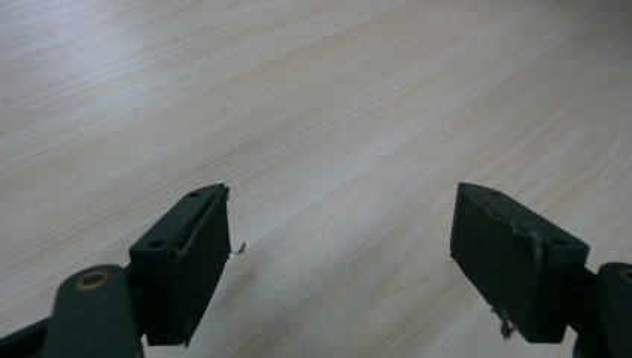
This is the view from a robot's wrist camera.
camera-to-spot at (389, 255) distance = 4.9 inches
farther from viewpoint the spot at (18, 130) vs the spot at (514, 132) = The spot at (514, 132)
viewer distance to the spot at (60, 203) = 4.8 inches
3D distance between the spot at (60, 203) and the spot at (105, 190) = 0.6 inches
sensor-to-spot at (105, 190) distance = 5.0 inches
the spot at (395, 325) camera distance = 4.4 inches
